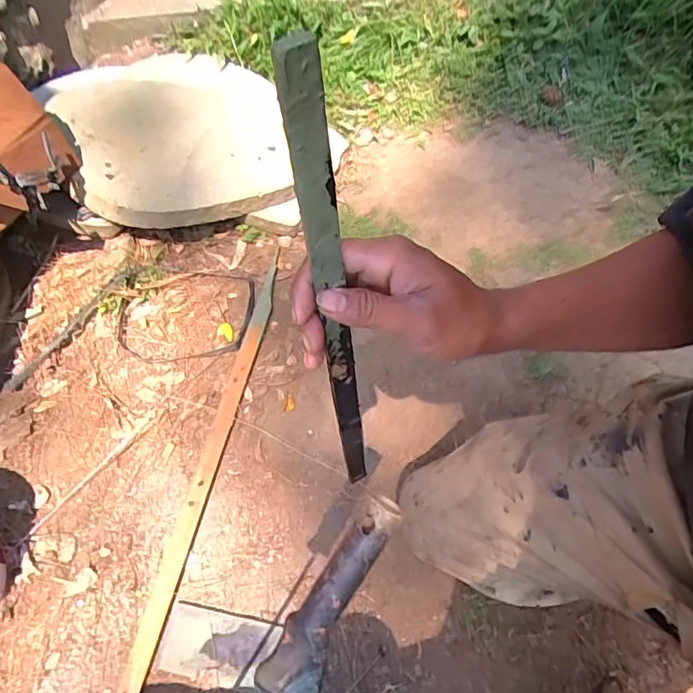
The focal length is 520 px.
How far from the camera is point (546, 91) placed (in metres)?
1.334

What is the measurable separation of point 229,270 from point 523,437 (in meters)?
0.625

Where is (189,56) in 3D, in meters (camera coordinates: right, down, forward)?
(-0.354, -0.653, 1.176)

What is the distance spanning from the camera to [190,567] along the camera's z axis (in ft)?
2.331

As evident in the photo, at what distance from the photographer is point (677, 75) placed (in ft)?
4.247

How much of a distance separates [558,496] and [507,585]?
15.7cm

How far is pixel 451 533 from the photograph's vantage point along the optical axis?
0.630 metres

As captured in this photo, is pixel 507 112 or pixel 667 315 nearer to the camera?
pixel 667 315

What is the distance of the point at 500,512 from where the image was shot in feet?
1.880

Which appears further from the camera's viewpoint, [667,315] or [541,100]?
[541,100]

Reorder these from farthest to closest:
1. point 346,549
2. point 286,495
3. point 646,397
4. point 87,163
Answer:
point 87,163 > point 286,495 > point 646,397 > point 346,549

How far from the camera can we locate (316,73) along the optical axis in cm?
21.8

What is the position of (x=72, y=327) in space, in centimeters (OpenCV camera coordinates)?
(-45.9, -3.2, 87.3)

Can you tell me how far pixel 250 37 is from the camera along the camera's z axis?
1.303 meters

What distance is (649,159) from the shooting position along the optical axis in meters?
1.192

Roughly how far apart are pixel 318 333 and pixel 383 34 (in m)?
1.411

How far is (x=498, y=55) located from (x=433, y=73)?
7.10 inches

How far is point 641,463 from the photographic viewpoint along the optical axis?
48.7cm

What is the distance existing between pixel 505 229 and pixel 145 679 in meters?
0.976

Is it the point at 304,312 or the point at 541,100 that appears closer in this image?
the point at 304,312

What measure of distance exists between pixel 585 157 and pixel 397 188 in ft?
1.525

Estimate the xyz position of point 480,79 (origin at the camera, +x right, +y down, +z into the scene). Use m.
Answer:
(0.354, -0.704, 1.377)

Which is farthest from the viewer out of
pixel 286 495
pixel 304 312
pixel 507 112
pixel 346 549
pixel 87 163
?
pixel 507 112
